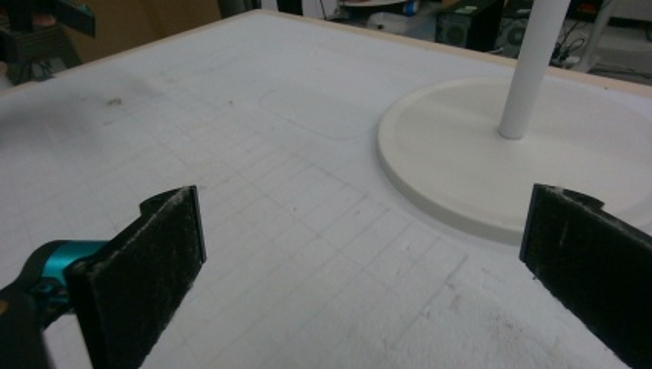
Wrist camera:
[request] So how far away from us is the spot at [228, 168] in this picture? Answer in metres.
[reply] Around 0.280 metres.
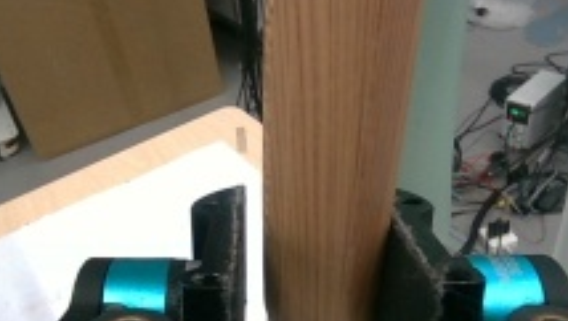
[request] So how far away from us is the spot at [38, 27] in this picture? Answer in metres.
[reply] Around 1.833 metres.
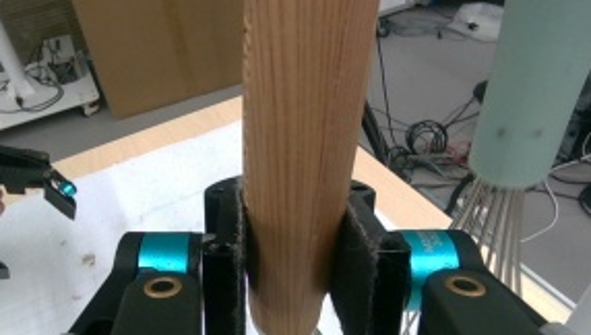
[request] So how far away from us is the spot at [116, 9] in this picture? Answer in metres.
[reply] Around 1.780 metres.
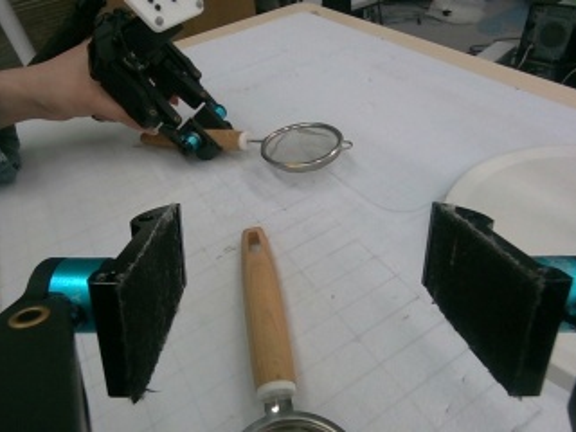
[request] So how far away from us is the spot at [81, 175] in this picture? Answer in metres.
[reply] Around 0.371 metres.
